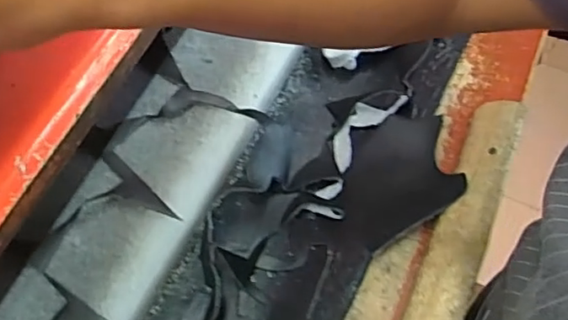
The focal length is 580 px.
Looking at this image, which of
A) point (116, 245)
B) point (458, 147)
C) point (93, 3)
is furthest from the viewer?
point (458, 147)

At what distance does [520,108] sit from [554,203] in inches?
9.23

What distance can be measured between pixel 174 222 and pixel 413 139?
0.22 metres

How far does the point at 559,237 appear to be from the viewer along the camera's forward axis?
256mm

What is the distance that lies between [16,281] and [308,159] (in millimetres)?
262

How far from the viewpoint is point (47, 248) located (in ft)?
1.51

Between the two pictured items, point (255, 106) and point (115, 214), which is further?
point (255, 106)

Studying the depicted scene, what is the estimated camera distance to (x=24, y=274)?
0.46 metres

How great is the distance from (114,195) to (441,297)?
268mm

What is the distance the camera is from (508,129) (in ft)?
1.61

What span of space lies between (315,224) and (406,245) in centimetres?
7.7

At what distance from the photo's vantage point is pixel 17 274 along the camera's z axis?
455 millimetres

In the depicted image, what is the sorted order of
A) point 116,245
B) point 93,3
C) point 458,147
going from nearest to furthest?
point 93,3
point 116,245
point 458,147

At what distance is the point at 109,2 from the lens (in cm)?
25.2

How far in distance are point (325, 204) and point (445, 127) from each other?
0.14 meters

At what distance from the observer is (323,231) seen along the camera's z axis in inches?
19.33

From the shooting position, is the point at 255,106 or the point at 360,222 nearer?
the point at 360,222

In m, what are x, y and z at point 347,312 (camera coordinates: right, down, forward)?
(0.050, 0.120, 0.459)

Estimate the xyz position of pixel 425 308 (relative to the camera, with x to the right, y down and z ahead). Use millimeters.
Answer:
(103, 109, 427)

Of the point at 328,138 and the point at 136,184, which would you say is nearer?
the point at 136,184

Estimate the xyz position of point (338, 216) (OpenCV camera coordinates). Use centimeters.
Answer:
(4.6, 4.8, 49.2)

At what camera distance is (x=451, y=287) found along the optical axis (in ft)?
1.41

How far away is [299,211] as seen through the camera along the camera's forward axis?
0.51 m
